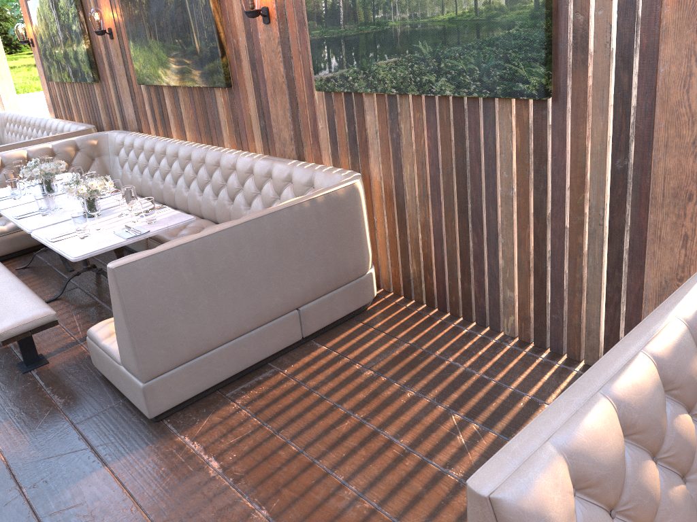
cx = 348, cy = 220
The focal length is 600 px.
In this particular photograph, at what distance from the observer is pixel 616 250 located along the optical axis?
275cm

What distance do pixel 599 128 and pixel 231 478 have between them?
2196 mm

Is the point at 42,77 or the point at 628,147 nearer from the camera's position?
the point at 628,147

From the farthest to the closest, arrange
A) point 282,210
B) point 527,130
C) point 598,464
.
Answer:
1. point 282,210
2. point 527,130
3. point 598,464

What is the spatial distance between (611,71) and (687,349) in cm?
131

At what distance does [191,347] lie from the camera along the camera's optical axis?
9.86 ft

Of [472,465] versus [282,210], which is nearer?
[472,465]

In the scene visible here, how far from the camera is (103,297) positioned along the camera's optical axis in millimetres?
4483

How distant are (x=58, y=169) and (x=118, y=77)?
6.13ft

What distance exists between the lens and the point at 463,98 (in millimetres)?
3138

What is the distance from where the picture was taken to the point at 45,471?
2728 mm

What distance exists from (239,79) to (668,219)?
10.6ft

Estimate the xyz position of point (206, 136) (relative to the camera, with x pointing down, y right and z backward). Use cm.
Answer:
(-75, -126, -533)

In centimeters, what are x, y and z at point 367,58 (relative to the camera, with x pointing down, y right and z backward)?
(-93, 11, -347)

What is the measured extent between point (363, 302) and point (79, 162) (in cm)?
397

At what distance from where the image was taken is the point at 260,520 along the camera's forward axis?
2.33 metres

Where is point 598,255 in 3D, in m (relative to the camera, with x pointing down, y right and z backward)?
(0.17, 1.18, -2.83)

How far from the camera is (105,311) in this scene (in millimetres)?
4248

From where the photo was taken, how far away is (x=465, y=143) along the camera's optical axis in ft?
10.6

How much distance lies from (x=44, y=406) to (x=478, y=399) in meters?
2.28

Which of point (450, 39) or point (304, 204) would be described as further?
point (304, 204)

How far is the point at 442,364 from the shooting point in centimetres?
320

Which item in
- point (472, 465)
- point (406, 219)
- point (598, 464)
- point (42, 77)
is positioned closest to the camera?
point (598, 464)
